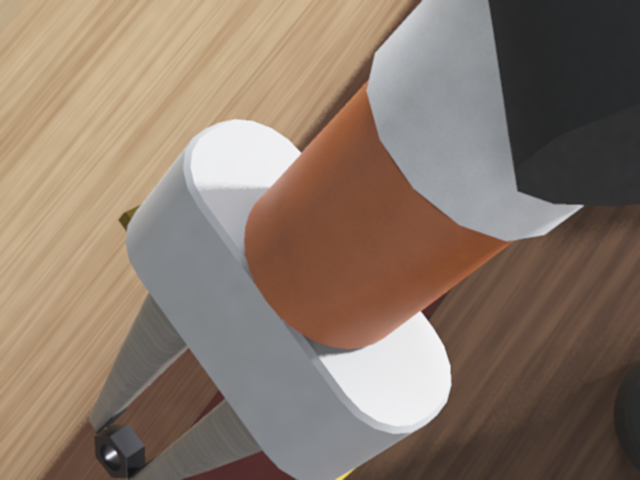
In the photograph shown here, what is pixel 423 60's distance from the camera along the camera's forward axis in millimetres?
242

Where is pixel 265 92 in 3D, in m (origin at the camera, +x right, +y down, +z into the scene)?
(-0.042, -0.114, 0.840)

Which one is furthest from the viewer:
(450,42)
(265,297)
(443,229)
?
(265,297)

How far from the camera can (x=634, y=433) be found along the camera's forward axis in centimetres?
78.1

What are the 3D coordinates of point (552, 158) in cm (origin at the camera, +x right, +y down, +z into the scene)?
(4.4, -1.6, 20.7)

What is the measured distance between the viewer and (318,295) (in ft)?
0.959

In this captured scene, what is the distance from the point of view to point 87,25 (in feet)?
1.624

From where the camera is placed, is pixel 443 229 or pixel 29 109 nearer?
pixel 443 229

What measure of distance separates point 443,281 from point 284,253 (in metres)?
0.044

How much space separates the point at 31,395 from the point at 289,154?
0.519 m

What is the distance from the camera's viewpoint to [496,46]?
216 millimetres

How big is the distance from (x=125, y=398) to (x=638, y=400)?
48.4cm

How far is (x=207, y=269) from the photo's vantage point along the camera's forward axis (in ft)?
1.060

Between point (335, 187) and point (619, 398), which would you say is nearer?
point (335, 187)

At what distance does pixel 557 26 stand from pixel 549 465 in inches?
25.95

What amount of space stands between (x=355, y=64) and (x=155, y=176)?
0.396m

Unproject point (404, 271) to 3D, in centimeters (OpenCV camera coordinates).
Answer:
(2.2, 0.8, 27.6)

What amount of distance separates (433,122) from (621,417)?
1.992 ft

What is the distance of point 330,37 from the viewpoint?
913 mm

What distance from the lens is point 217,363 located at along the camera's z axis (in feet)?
1.108

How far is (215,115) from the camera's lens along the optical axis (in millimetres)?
762

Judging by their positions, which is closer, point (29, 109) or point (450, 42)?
point (450, 42)

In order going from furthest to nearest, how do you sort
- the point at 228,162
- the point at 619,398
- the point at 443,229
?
1. the point at 619,398
2. the point at 228,162
3. the point at 443,229
